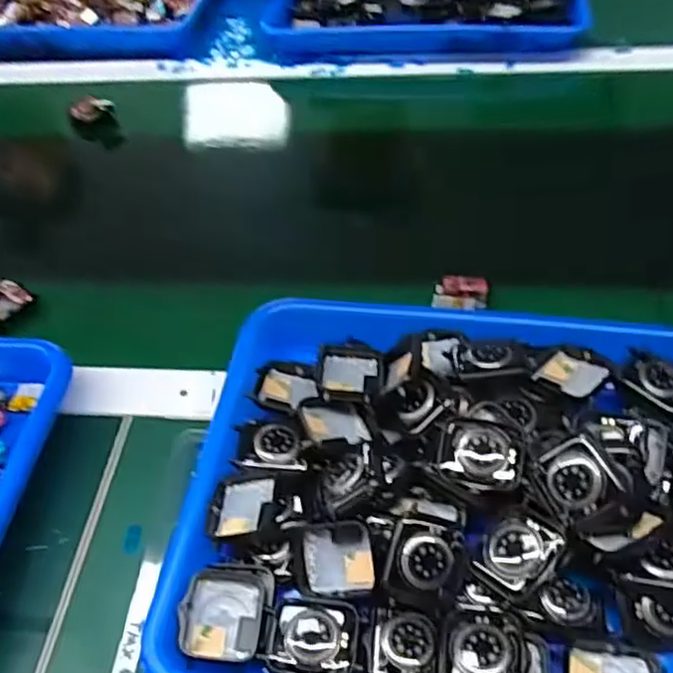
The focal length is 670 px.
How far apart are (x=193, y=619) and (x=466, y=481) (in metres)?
0.145

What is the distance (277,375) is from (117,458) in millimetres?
112

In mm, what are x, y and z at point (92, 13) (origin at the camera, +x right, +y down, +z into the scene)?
(-280, -363, 846)

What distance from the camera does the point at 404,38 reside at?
732 mm

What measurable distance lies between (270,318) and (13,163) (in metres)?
1.179

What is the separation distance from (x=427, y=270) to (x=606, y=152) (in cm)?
31.3

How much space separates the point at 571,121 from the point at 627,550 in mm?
906

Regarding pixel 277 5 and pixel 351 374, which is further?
pixel 277 5

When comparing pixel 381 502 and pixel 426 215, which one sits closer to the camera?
pixel 381 502

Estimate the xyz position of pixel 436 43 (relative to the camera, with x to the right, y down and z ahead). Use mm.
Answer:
(99, -282, 720)

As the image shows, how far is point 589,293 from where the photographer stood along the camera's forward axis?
1.086m

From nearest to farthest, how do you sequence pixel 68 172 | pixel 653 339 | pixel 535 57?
1. pixel 653 339
2. pixel 535 57
3. pixel 68 172

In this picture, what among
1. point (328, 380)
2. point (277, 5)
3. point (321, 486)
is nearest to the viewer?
point (321, 486)

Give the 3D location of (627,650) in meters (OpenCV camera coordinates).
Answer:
(0.132, 0.142, 0.284)

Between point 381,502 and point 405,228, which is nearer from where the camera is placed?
point 381,502

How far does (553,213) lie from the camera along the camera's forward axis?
1.101m

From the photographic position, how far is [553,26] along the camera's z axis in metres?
0.700

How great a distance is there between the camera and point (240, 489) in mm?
346

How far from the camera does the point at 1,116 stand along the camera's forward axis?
138.0 centimetres

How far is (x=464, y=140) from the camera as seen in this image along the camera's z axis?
112.5cm

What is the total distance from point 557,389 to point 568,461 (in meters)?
0.077

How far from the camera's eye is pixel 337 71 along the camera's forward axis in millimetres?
739

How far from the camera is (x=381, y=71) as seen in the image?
28.98 inches
